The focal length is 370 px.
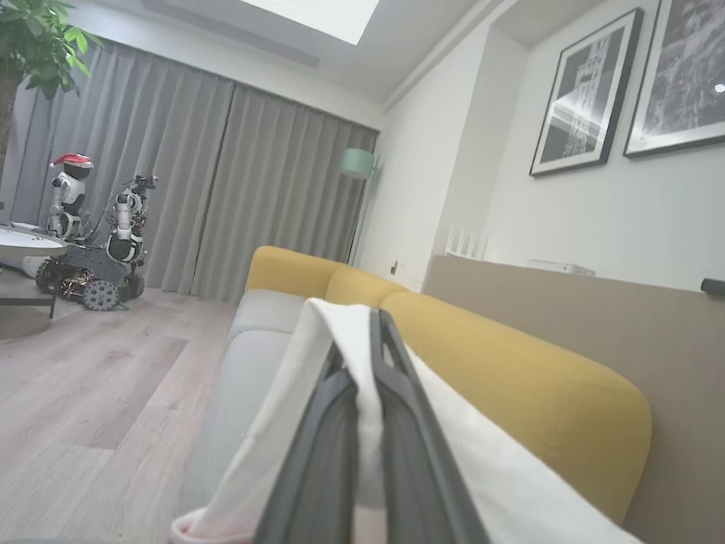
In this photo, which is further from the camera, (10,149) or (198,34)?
(198,34)

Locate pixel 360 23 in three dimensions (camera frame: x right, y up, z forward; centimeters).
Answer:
(-1.2, 167.8, 252.3)

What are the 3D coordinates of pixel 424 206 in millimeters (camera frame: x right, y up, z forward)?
(372, 392, 2240)

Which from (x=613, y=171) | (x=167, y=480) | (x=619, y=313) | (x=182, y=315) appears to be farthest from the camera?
(x=182, y=315)

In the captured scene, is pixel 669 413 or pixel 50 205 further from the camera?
pixel 50 205

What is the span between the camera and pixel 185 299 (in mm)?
3248

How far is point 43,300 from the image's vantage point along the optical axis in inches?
77.17

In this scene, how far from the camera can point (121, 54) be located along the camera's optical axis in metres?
3.164

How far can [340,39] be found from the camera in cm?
297.6

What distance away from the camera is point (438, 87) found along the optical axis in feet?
8.301

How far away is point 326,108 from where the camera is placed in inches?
143.25

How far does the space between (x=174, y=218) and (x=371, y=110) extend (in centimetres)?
216.6

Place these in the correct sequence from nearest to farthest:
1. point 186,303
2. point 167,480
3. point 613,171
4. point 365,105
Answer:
point 167,480, point 613,171, point 186,303, point 365,105

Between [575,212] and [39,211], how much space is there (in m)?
3.908

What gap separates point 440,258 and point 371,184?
1.806 m

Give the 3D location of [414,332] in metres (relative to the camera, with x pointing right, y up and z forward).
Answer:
(0.187, -0.214, 1.304)

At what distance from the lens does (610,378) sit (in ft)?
2.451

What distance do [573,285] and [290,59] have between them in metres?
3.309

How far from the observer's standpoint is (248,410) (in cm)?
86.3

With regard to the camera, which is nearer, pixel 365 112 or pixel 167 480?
pixel 167 480

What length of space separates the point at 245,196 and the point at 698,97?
3.211 metres

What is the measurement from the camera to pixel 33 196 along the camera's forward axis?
3025mm

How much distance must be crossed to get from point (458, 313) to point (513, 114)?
4.592 feet
